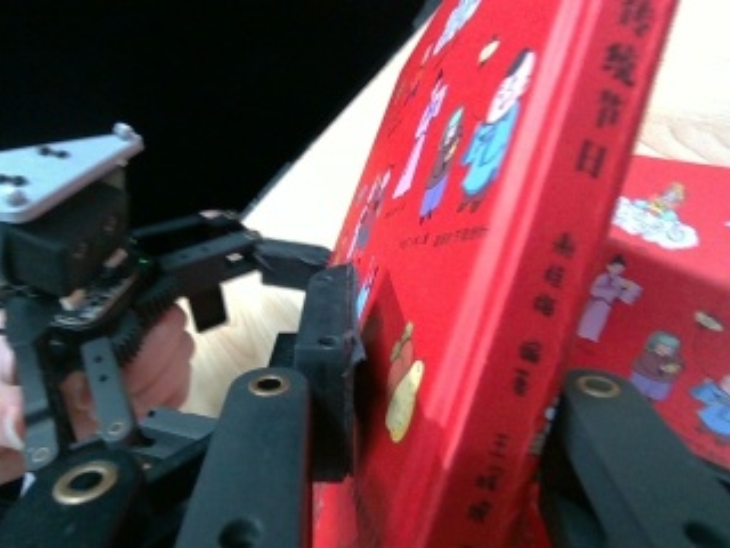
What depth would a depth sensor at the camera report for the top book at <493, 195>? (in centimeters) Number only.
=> 6
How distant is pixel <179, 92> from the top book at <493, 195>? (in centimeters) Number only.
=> 129
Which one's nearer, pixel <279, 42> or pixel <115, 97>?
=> pixel <115, 97>
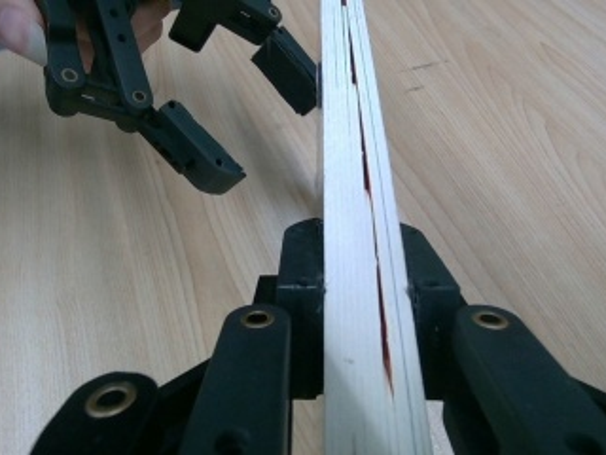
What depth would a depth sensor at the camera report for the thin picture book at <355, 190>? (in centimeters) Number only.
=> 10
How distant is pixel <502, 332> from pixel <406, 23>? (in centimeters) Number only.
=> 33
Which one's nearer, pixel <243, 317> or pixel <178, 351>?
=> pixel <243, 317>
